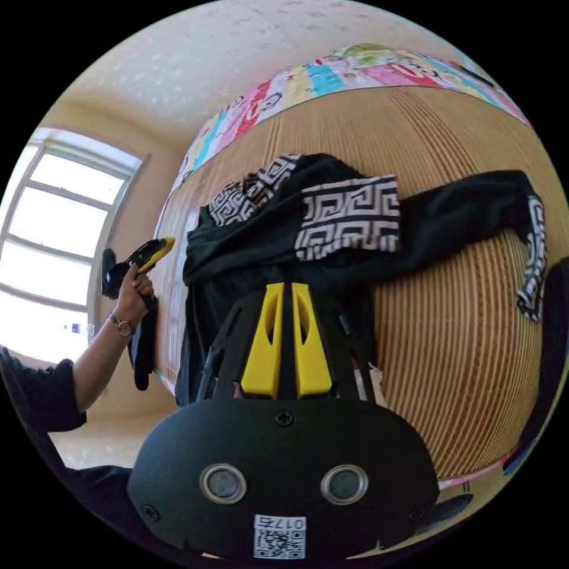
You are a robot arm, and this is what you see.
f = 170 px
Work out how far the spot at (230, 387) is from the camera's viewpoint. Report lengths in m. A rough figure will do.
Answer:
0.06 m
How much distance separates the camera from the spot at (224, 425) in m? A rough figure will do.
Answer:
0.04 m
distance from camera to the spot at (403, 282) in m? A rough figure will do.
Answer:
0.16 m
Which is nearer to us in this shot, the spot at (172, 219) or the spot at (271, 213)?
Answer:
the spot at (271, 213)
